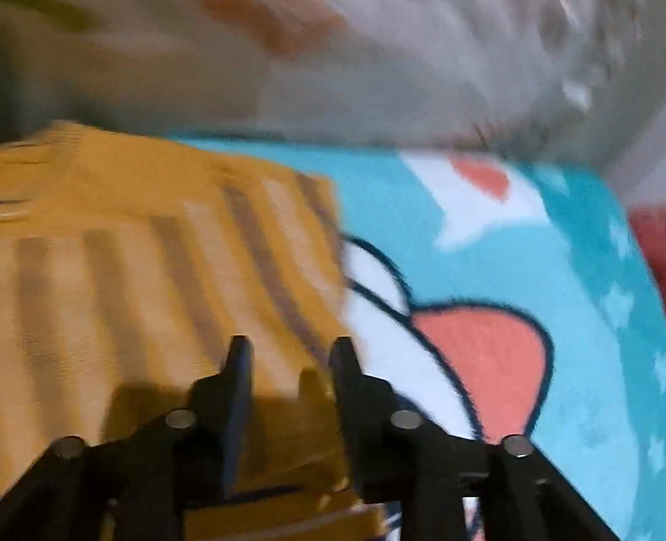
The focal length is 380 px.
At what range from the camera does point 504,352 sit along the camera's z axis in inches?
8.48

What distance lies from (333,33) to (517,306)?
0.674ft

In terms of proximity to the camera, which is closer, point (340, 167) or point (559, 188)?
point (340, 167)

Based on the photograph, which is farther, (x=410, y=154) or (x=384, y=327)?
(x=410, y=154)

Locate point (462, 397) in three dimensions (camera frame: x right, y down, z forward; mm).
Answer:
(73, 71, 192)

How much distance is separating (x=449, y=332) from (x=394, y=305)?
0.038 meters

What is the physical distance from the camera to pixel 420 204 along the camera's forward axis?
244 mm

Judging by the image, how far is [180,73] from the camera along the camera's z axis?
17.8 centimetres

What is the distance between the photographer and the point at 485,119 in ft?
0.863

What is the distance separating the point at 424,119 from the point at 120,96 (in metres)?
0.208

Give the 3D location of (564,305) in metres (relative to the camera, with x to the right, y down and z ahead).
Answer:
(0.181, 0.030, 0.251)

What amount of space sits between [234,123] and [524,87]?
8.61 inches

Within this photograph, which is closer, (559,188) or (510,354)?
(510,354)

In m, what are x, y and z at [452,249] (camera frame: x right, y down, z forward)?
(0.078, -0.012, 0.236)

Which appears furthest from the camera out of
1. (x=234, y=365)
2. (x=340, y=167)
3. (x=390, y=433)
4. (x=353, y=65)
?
(x=340, y=167)

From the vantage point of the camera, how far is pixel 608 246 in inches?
12.47

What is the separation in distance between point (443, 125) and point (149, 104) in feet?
0.682

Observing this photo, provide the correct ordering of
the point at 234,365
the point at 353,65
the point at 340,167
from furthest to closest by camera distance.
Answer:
the point at 340,167 > the point at 353,65 > the point at 234,365

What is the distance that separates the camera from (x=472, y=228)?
0.823 ft

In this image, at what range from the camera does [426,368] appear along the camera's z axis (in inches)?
7.60

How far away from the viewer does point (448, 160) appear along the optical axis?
27.3cm

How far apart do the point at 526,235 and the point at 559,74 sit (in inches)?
5.26

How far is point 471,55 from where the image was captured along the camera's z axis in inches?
7.81
